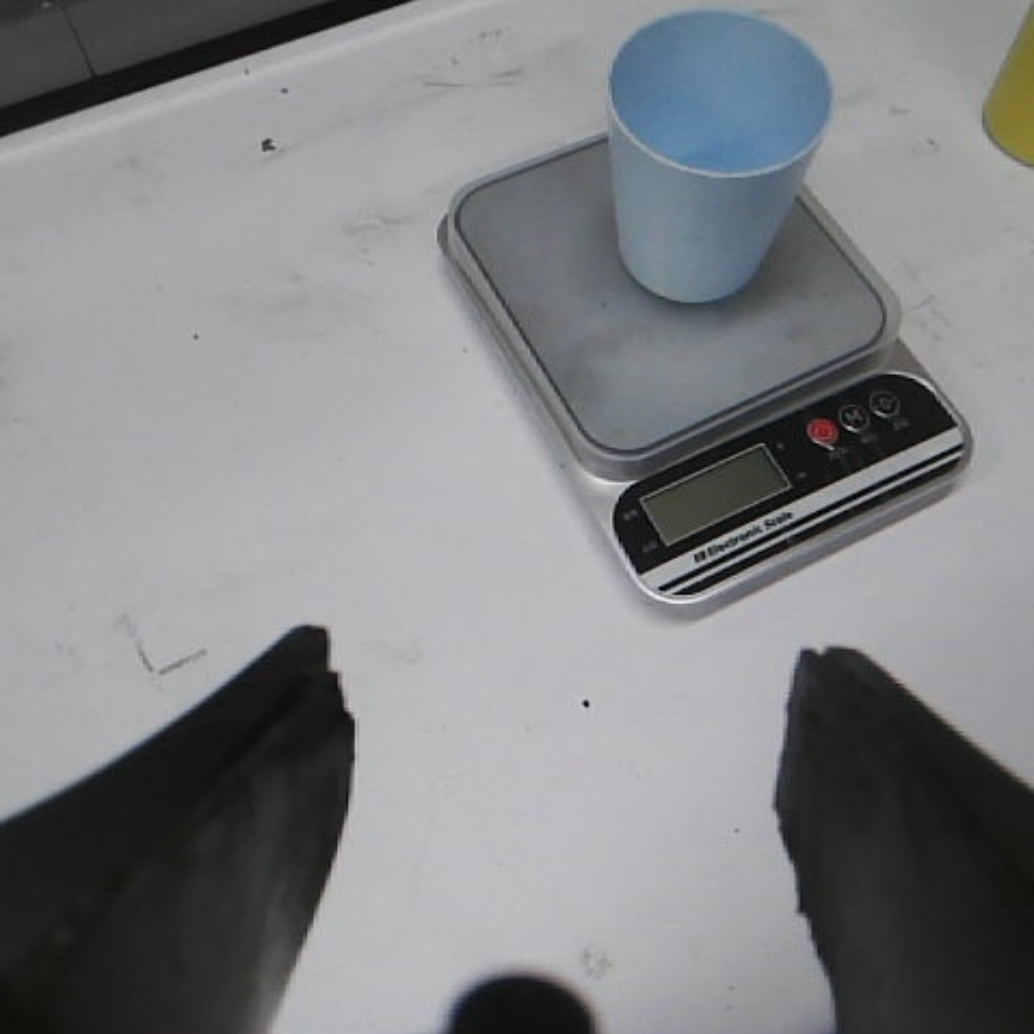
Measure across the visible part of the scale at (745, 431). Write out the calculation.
True span ≈ 14.6 cm
Edges: (548, 426), (859, 255)
Span in pixels = √((859 − 548)² + (426 − 255)²) = 355 px
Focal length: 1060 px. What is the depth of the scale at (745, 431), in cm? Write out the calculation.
Depth = focal length × true span / span in pixels = 1060 × 14.6 / 355 = 43.6 cm
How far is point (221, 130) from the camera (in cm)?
49.7
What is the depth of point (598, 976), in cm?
33.4
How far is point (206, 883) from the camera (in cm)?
8.2
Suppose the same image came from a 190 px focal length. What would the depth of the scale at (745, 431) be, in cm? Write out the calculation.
Depth = focal length × true span / span in pixels = 190 × 14.6 / 355 = 7.8 cm
